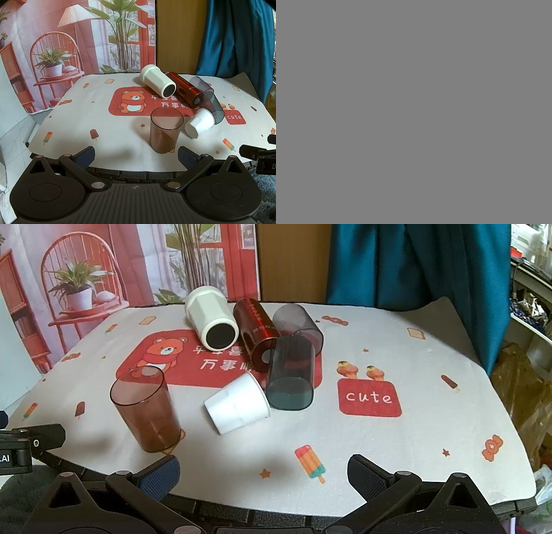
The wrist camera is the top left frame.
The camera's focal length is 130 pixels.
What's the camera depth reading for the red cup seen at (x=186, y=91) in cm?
Depth: 41.2 cm.
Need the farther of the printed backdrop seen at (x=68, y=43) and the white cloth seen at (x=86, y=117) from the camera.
The printed backdrop is more distant.
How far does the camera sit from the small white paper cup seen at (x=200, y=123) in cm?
Looks like 29.4 cm.
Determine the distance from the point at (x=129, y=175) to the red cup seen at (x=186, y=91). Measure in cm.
The distance is about 32.2 cm.
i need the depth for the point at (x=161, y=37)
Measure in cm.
The depth is 66.6 cm.
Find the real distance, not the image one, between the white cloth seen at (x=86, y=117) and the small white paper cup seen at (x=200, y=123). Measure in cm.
34.1 cm
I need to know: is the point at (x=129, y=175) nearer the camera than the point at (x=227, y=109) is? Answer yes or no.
yes
